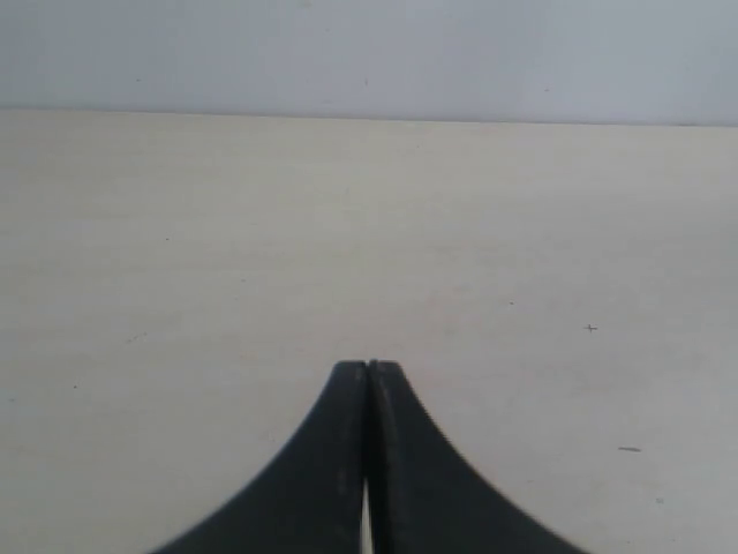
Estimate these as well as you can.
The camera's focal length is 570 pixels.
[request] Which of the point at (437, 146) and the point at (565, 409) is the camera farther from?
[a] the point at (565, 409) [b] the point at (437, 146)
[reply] [b] the point at (437, 146)
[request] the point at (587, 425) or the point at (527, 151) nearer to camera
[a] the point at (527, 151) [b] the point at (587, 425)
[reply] [b] the point at (587, 425)
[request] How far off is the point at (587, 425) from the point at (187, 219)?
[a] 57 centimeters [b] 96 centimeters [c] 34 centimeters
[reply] [c] 34 centimeters
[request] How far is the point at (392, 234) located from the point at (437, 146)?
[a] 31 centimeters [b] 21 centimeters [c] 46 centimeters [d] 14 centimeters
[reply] [b] 21 centimeters
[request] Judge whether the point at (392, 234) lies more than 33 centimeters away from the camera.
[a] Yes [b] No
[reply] [a] Yes
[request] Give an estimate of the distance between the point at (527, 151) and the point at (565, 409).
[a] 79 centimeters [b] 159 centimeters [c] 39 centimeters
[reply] [c] 39 centimeters
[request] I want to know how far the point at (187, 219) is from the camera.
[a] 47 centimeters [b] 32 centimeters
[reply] [a] 47 centimeters
